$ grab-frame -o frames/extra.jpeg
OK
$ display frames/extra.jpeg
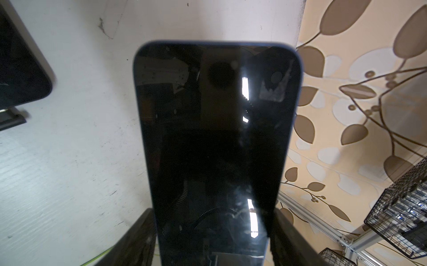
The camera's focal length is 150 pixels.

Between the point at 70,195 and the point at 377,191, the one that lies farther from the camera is the point at 377,191.
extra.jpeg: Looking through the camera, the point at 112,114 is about 16 cm away.
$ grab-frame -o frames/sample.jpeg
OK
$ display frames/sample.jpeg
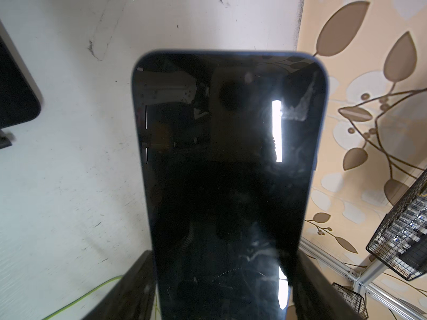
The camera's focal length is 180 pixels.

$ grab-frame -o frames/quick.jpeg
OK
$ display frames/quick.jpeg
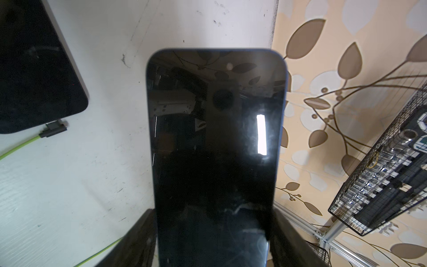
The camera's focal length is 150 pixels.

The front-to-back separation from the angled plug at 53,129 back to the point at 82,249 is 7 cm.
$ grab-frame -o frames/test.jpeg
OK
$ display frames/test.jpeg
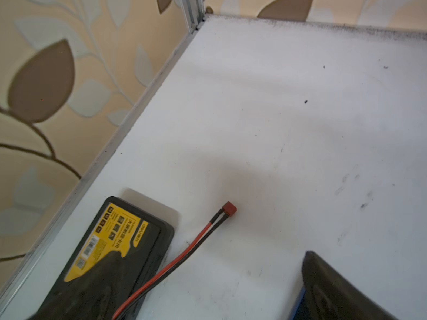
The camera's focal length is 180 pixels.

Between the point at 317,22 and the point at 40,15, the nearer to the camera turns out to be the point at 40,15.
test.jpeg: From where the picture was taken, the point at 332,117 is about 23 cm away.
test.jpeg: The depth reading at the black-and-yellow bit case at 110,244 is 19 cm.
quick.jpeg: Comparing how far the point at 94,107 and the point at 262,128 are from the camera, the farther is the point at 94,107.
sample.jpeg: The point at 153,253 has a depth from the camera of 9 cm.
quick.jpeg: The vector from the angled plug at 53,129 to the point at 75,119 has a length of 2 cm.
